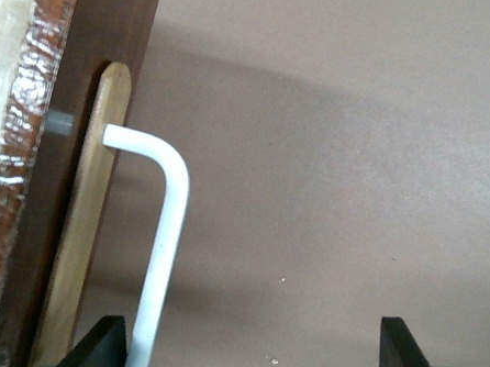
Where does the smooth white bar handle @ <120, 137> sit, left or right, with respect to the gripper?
Pretty sure it's left.

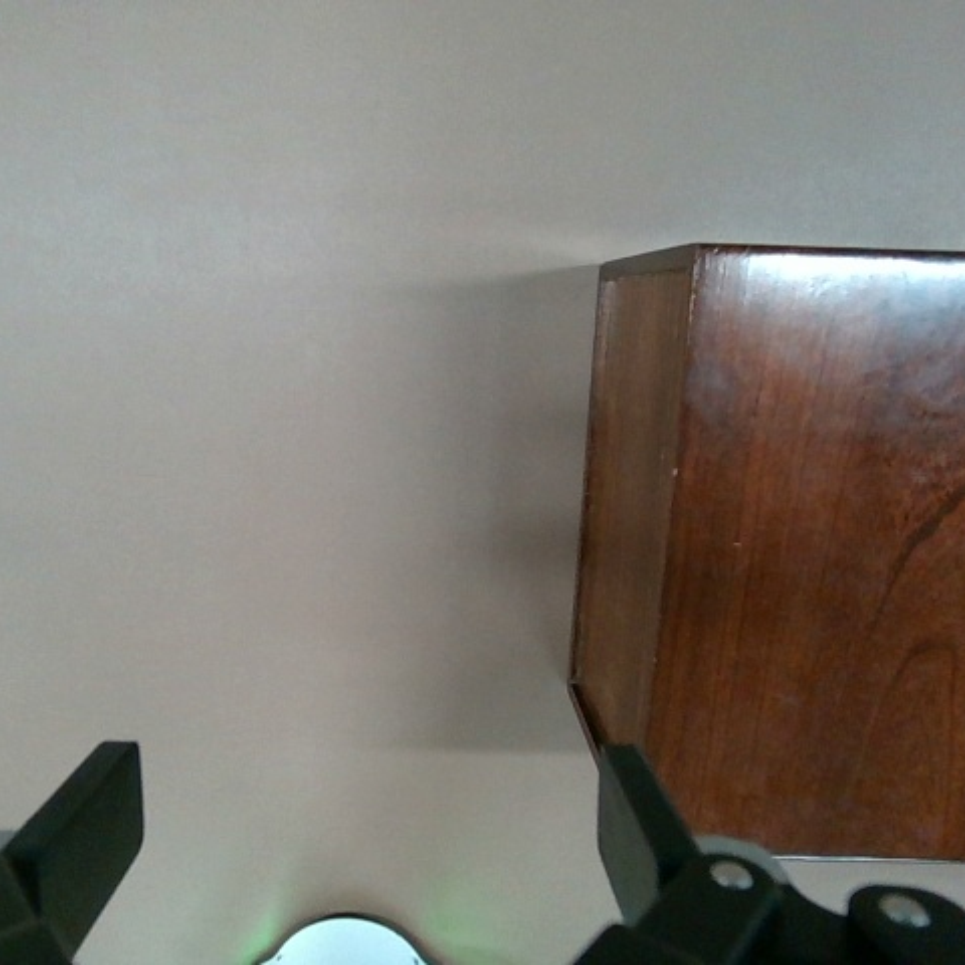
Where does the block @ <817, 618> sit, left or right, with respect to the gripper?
Pretty sure it's right.

